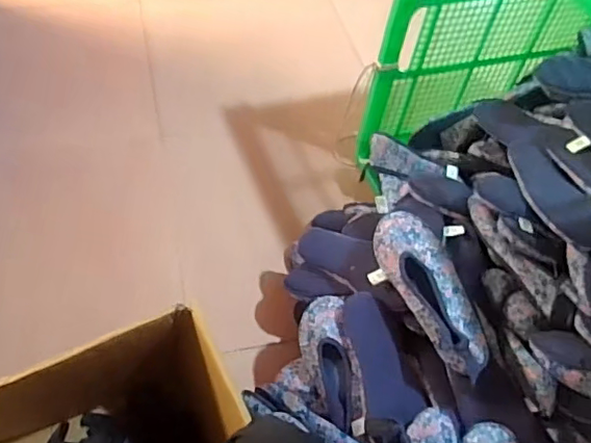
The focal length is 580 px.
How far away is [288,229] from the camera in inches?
51.20

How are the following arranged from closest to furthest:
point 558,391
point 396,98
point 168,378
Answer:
point 558,391
point 168,378
point 396,98

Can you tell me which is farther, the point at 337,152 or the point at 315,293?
the point at 337,152

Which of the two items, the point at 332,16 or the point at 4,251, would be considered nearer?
the point at 4,251

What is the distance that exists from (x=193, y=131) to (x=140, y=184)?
0.217 metres

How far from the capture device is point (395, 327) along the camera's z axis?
0.962 meters

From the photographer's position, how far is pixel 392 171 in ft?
4.159

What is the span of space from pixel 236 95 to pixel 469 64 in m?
0.602

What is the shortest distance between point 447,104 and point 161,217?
71.5cm

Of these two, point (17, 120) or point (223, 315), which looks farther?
point (17, 120)

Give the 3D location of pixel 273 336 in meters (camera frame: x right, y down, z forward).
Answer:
(-0.044, 0.222, 1.120)

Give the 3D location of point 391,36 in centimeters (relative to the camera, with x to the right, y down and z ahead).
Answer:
(19.3, -37.1, 117.8)

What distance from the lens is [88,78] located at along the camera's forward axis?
5.086 feet

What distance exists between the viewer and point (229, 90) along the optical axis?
156.7 cm

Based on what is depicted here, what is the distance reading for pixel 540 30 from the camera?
1.320 metres

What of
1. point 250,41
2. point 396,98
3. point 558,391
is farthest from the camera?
point 250,41

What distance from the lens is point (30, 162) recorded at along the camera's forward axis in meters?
1.318

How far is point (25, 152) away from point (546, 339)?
1.158 meters

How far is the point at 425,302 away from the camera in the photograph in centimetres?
86.8

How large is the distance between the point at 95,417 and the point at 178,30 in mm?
1166

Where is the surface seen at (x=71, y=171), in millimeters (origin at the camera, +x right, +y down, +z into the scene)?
(-516, -116, 1313)

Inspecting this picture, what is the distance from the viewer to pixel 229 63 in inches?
64.79

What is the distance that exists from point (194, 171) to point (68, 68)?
0.550m
